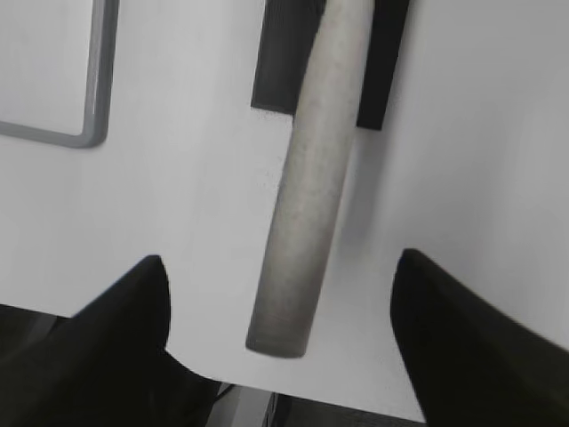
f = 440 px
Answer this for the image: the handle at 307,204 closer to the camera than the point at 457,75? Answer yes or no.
yes

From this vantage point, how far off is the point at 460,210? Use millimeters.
About 272 millimeters from the camera.

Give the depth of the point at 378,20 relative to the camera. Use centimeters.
Its depth is about 24.4 centimeters.

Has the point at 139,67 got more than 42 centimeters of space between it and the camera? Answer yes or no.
no

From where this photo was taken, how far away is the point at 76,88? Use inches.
Estimated at 10.3 inches.

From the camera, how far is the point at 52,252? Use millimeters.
The camera is 291 millimeters from the point at 52,252.

